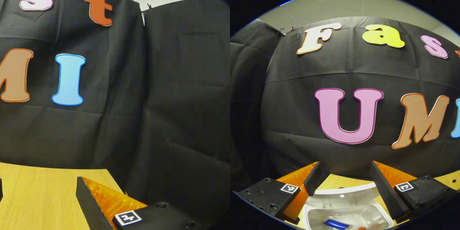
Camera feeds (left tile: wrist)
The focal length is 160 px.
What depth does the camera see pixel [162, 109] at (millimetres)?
Roughly 1021 millimetres.
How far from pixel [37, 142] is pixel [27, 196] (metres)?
Roughly 0.369 metres.
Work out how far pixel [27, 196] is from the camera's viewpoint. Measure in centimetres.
Roughly 44.7 centimetres.
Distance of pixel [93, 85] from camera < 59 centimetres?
No.
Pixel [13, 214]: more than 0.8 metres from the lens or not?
No.
